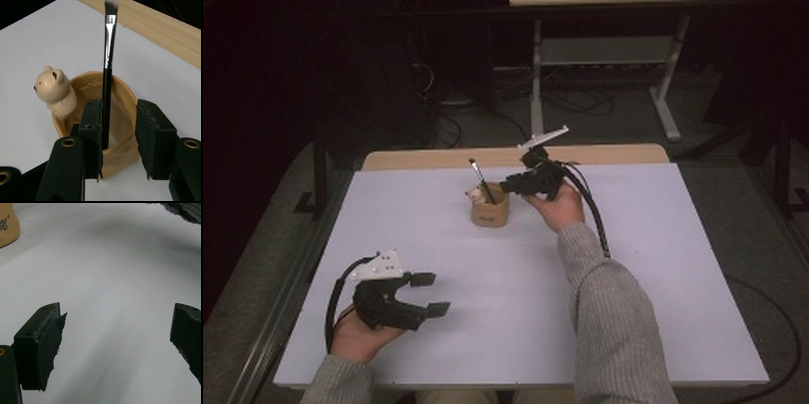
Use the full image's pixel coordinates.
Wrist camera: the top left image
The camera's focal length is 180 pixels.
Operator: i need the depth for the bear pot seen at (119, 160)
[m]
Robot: 0.136 meters
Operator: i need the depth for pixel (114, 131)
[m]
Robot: 0.199 meters
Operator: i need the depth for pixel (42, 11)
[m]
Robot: 0.405 meters
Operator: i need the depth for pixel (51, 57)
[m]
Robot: 0.308 meters
